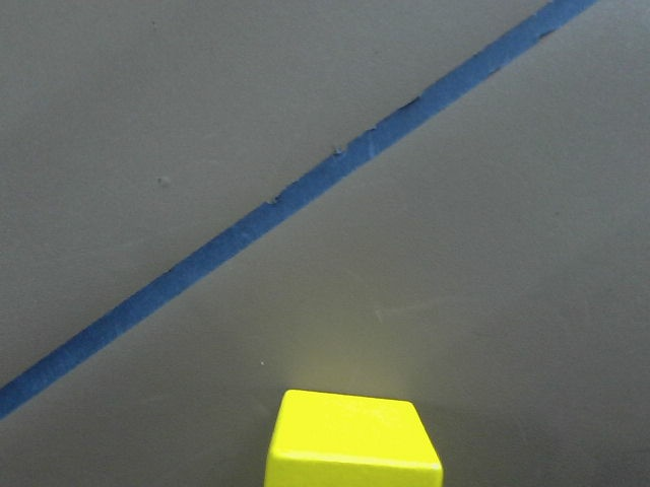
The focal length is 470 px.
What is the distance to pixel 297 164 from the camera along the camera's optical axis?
0.575 feet

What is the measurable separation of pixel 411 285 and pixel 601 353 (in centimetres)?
7.7

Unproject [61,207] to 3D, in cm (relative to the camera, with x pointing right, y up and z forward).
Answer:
(-9.8, 1.4, 17.5)

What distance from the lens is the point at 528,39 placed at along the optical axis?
0.175 m

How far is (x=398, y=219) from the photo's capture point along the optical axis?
17.6cm

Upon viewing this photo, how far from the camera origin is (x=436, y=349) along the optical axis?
17.8cm

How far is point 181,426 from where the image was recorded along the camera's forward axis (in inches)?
7.01

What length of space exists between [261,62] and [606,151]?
133 millimetres

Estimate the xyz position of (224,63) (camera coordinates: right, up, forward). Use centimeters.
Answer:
(-3.7, 6.7, 17.4)

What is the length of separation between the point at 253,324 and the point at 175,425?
0.159 feet

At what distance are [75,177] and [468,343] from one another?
159 millimetres

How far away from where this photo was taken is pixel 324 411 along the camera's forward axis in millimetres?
158

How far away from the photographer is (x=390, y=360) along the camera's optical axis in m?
0.178

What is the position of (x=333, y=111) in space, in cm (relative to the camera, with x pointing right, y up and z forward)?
(0.3, 5.0, 17.5)

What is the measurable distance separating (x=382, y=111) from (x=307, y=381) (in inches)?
4.14

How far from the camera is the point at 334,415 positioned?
6.09 inches

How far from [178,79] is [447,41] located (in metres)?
0.100

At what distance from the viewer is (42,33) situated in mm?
173
